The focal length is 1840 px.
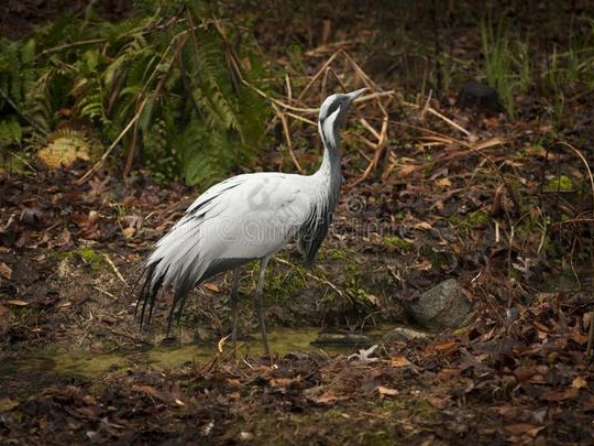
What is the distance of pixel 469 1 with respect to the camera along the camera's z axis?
2458 cm

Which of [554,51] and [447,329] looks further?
[554,51]

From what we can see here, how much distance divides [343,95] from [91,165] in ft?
13.5

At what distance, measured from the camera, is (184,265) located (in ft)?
38.9

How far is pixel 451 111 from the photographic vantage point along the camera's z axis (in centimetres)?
1907

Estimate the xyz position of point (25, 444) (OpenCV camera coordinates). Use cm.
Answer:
(-132, 108, 899)

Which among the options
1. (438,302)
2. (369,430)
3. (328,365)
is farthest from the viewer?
(438,302)

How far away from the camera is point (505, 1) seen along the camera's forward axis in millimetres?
24693

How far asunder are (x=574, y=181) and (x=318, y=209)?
4504mm

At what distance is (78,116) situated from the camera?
55.9ft

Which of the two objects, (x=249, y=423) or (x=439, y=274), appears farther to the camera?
(x=439, y=274)

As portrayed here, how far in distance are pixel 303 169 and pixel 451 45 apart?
593cm

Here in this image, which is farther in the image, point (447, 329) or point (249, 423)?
point (447, 329)

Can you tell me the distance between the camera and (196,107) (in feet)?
54.1

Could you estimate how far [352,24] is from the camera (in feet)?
77.1

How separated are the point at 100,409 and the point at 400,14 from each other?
13098mm

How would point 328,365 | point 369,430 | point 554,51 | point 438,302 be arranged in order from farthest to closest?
1. point 554,51
2. point 438,302
3. point 328,365
4. point 369,430

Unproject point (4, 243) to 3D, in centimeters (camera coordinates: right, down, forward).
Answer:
(-223, 16, 1405)

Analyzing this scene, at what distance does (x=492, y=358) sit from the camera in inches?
388

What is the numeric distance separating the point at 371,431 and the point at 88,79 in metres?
8.54

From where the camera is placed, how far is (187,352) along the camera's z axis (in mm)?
12639

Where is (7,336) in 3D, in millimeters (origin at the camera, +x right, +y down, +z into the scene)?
(-1967, 769, 12496)

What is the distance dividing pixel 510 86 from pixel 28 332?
812 cm
